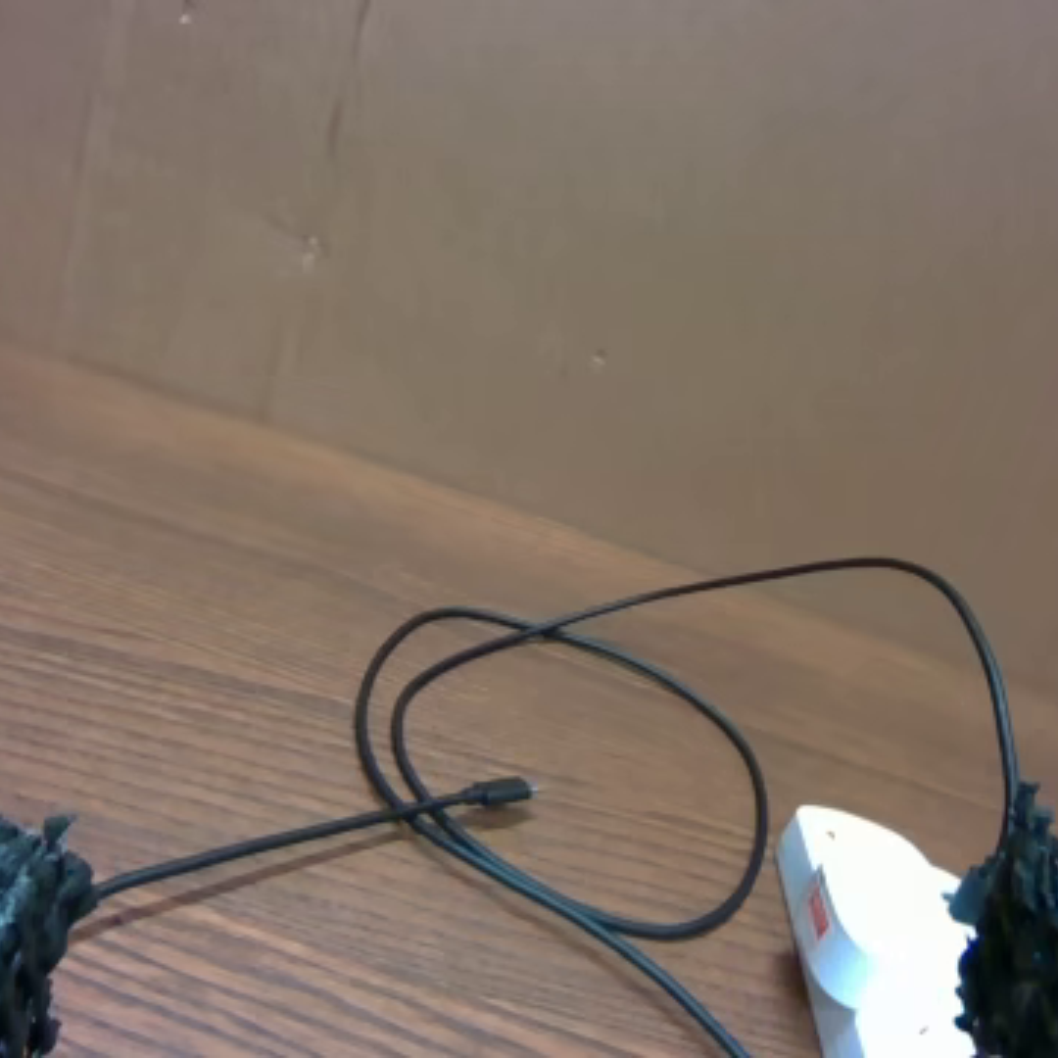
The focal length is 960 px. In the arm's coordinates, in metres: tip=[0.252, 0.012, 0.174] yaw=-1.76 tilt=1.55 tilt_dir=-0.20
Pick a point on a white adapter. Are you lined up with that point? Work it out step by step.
White adapter: pixel (880, 938)
Going straight down, the gripper lands: below the picture
Gap right in the picture ~ 0.166 m
Gap up in the picture ~ 0.150 m
Picture right, in the arm's axes = (cos(yaw), sin(yaw)) = (cos(-1.76), sin(-1.76)) = (-0.188, -0.982)
Picture up, in the arm's axes = (-sin(yaw), cos(yaw)) = (0.982, -0.188)
Move = gap right * picture right + gap up * picture up = 0.166 * (-0.188, -0.982) + 0.150 * (0.982, -0.188) = (0.116, -0.191) m
New position = tip + move = (0.252, 0.012) + (0.116, -0.191) = (0.368, -0.179) m
Distance to move = sqrt(0.116**2 + (-0.191)**2) = 0.223 m
Lined up (within 0.02 m)? 0.223 >= 0.02, so no
